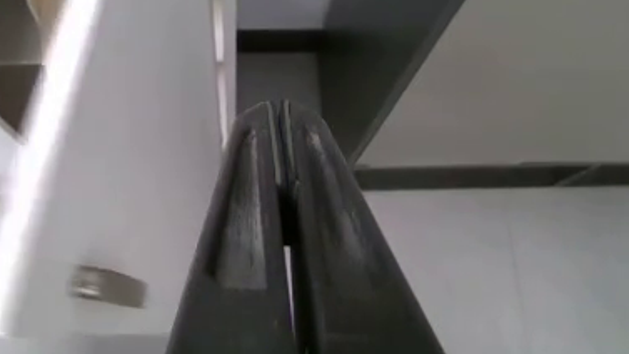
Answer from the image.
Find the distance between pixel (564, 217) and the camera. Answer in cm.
That's 112.8 centimetres.

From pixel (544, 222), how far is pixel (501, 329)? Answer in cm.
roughly 22.1 centimetres

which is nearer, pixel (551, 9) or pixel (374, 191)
pixel (551, 9)

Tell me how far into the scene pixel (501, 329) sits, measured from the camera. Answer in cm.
Pixel (501, 329) sits about 105.8 centimetres away.

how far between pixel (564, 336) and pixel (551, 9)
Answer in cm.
About 75.8 centimetres.

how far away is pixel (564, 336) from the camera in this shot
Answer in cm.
Roughly 107.2 centimetres from the viewpoint.

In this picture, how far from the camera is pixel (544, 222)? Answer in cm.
Around 112.0 centimetres.

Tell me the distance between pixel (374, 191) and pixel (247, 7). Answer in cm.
Looks like 41.6 centimetres.

